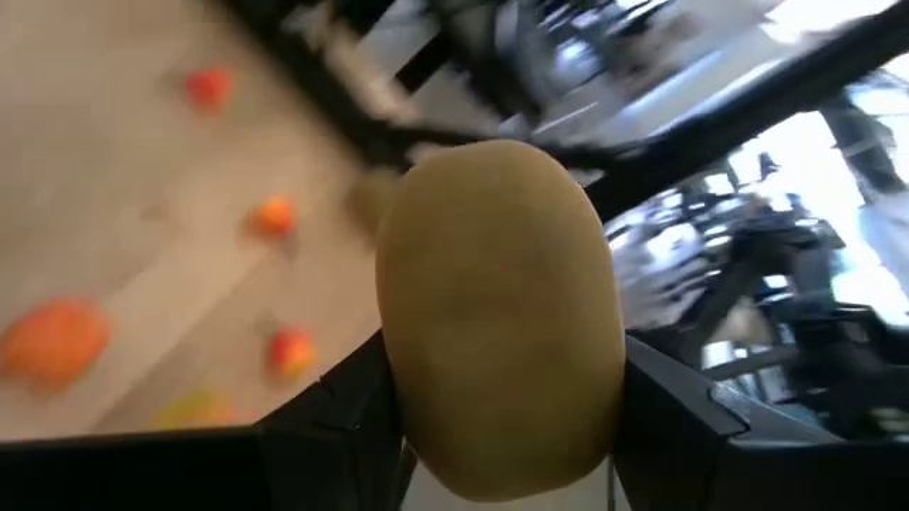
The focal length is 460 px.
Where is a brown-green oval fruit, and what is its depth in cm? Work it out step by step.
Pixel: (496, 312)
Endpoints: (385, 344), (617, 293)
Size in the image = √((617 - 385)² + (344 - 293)²) = 238 px
Real size ≈ 4.3 cm
Distance from the camera = focal length · real size / size in the image = 460 · 4.3 / 238 = 8.3 cm
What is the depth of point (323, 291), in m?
0.394
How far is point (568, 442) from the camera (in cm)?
8.0
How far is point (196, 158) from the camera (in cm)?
35.9
